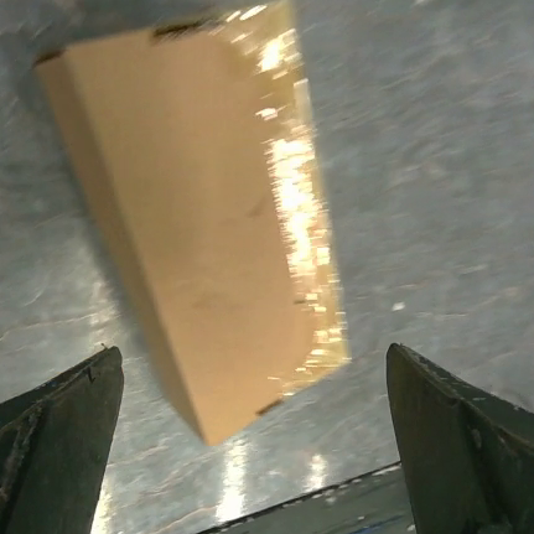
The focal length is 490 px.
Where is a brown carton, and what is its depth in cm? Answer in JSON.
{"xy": [182, 120], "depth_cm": 18.2}
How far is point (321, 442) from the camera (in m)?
0.367
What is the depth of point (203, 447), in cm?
30.5
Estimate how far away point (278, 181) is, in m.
0.214
